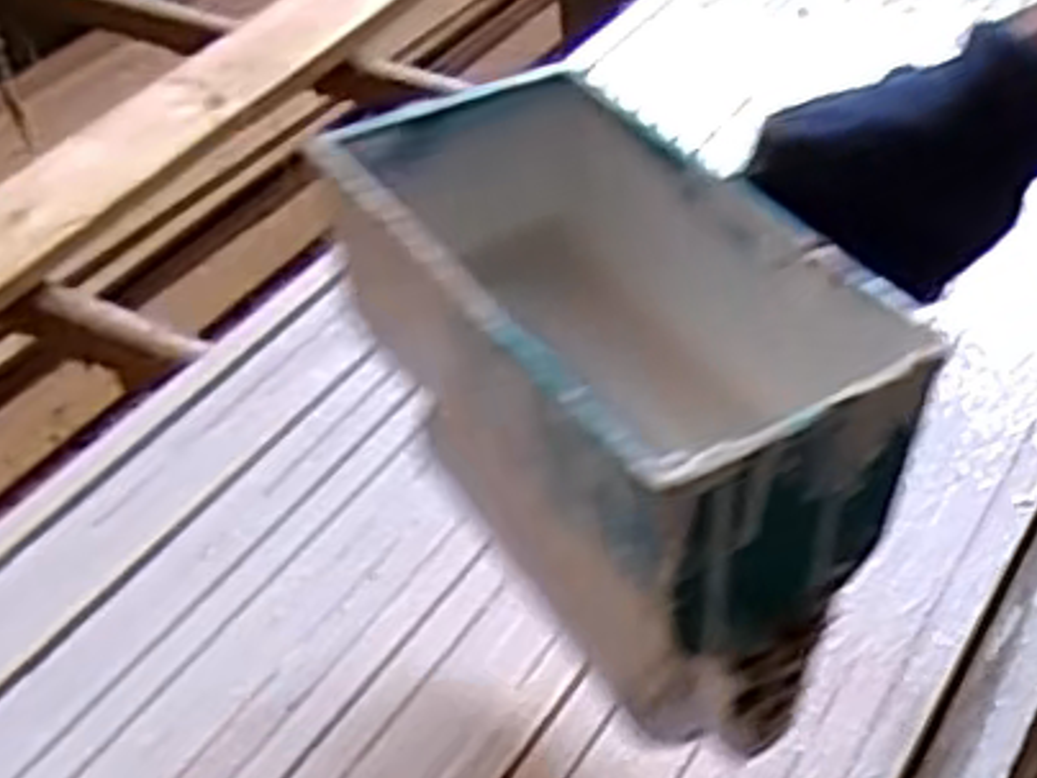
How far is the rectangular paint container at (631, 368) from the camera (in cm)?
45.6
